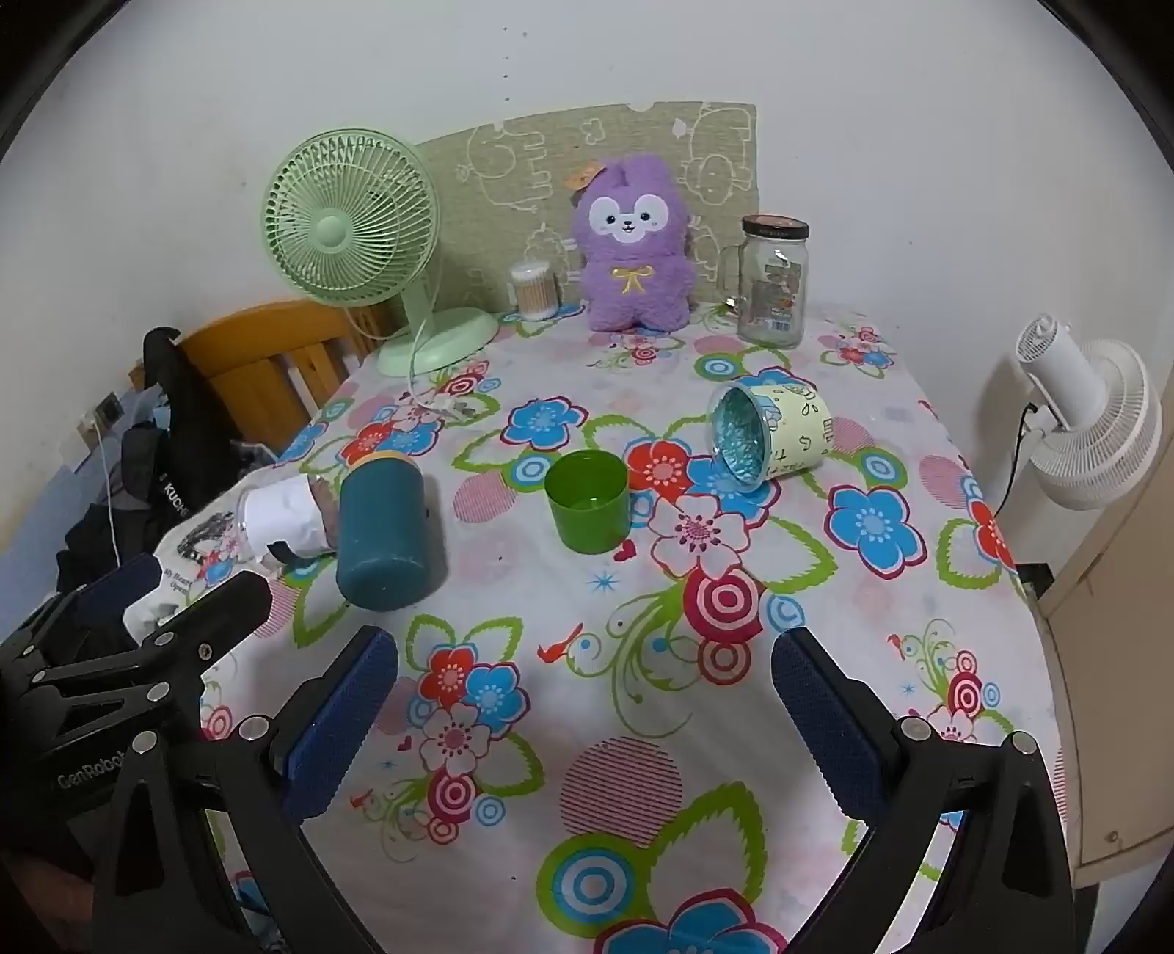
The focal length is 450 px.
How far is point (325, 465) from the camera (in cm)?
41.5
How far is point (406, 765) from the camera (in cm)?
20.3
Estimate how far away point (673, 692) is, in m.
0.218
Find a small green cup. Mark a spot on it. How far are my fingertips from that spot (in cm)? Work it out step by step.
Where the fingertips would meet: pixel (587, 627), depth ≈ 12.9 cm
Small green cup: pixel (585, 481), depth ≈ 29.8 cm
Forward = object depth − fingertip depth = 29.8 − 12.9 = 16.9 cm
Right of the fingertips ≈ 0.0 cm
Down from the fingertips ≈ -5.0 cm
Distance = √(forward² + right² + down²) = √(16.9² + 0.0² + (-5.0)²) = 17.6 cm
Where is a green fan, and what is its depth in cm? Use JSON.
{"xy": [348, 216], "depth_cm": 33.9}
